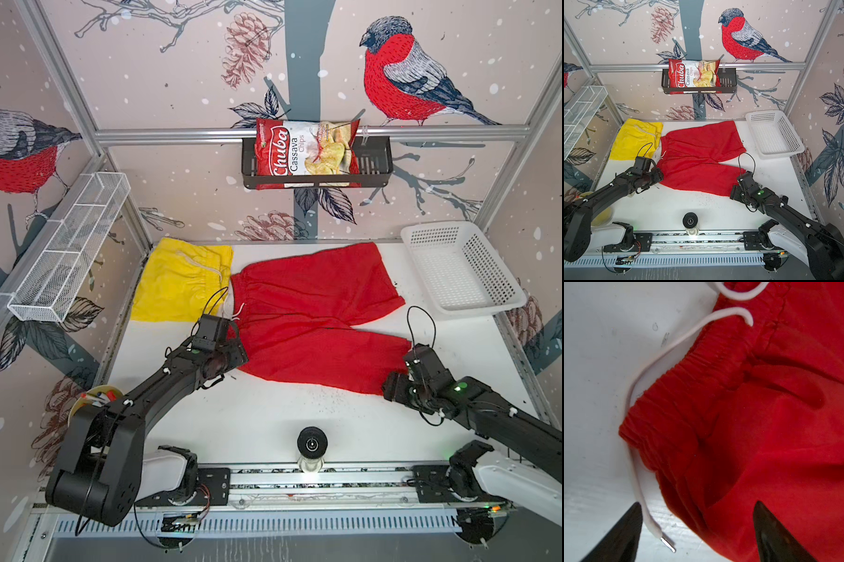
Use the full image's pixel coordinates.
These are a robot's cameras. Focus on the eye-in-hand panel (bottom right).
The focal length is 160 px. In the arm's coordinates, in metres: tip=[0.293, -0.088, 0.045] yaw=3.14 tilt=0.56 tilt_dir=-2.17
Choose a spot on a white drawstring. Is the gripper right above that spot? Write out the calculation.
White drawstring: pixel (635, 378)
Going straight down, the gripper lands at: (686, 495)
Gap right in the image ~ -0.034 m
Gap up in the image ~ 0.079 m
Image right, in the arm's axes = (cos(yaw), sin(yaw)) = (cos(3.14), sin(3.14)) = (-1.000, 0.002)
Image up, in the arm's axes = (-sin(yaw), cos(yaw)) = (-0.002, -1.000)
Move = gap right * image right + gap up * image up = -0.034 * (-1.000, 0.002) + 0.079 * (-0.002, -1.000) = (0.034, -0.079) m
Target = tip + move = (0.293, -0.088) + (0.034, -0.079) = (0.327, -0.167) m
Distance to move = sqrt(0.034**2 + (-0.079)**2) = 0.086 m
Lined up (within 0.02 m)? 0.086 >= 0.02, so no
